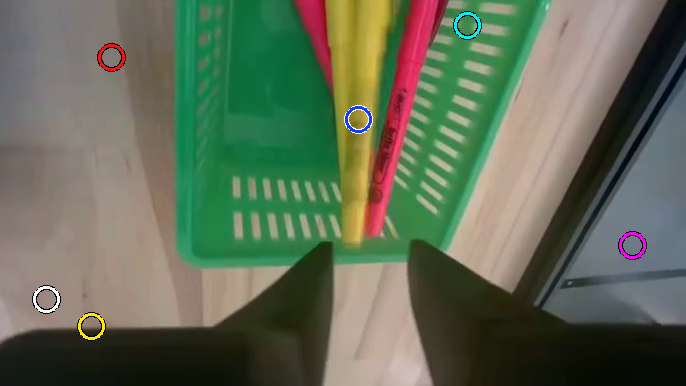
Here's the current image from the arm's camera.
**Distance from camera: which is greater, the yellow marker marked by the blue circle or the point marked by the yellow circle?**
point marked by the yellow circle

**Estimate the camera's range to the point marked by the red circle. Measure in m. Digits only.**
0.135

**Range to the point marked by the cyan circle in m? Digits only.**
0.143

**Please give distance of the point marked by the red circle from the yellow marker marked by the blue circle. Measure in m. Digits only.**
0.100

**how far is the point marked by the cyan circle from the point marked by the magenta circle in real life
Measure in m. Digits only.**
0.264

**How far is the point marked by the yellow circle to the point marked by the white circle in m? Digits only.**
0.028

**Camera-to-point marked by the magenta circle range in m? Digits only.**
0.290

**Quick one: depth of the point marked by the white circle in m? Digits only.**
0.176

